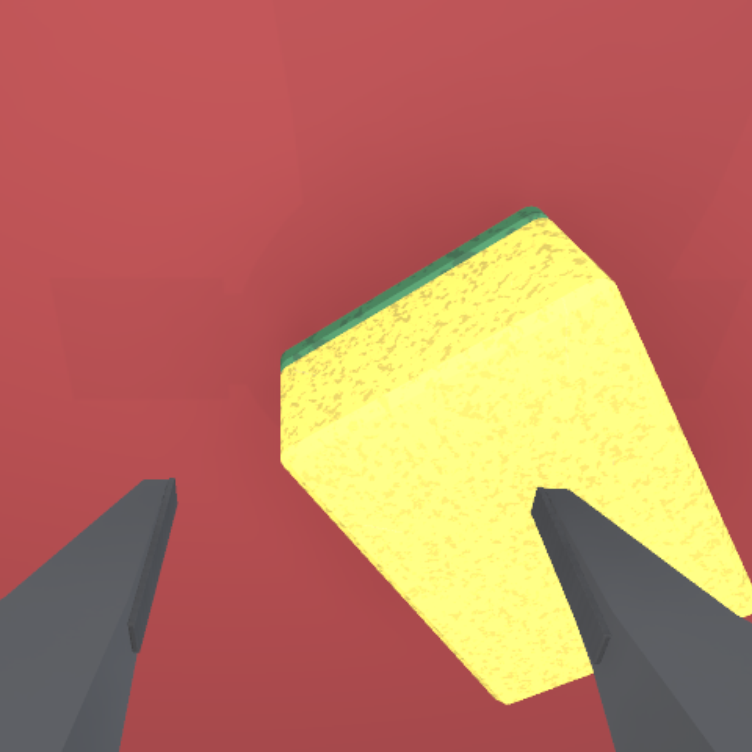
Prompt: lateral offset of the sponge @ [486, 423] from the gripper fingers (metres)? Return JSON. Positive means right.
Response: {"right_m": 0.02}

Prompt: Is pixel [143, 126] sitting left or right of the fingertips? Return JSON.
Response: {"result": "left"}

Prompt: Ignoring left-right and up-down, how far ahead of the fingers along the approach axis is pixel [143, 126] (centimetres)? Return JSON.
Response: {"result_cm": 4}

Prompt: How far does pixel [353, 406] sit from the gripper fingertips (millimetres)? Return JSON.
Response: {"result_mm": 16}

